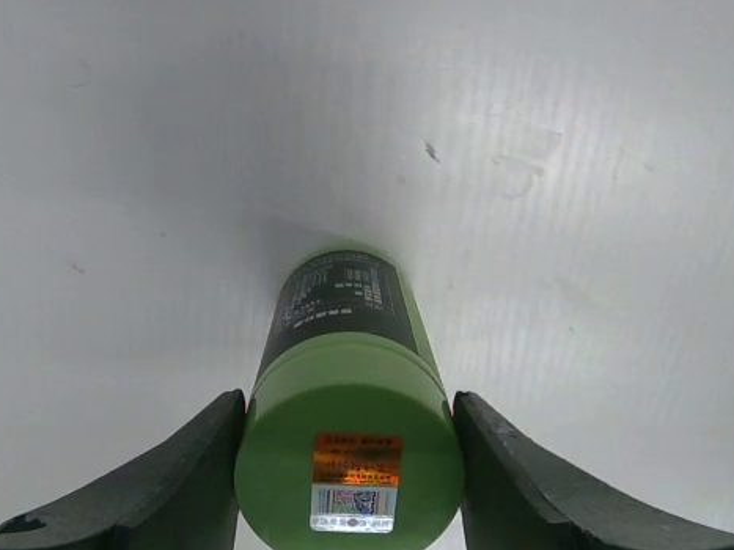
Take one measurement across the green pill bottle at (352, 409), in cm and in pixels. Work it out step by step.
Actual size ≈ 4.5 cm
Edges: (243, 436), (442, 388)
Apparent size = sqrt((442 - 243)^2 + (436 - 388)^2) = 205 px
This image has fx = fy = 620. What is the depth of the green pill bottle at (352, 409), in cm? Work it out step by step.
Distance from the camera = focal length * actual size / apparent size = 620 * 4.5 / 205 = 13.6 cm
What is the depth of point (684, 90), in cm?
20.1
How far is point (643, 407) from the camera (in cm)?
25.0
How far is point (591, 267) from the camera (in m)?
0.226
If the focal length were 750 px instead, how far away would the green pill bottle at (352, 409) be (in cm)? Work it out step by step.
Distance from the camera = focal length * actual size / apparent size = 750 * 4.5 / 205 = 16.5 cm
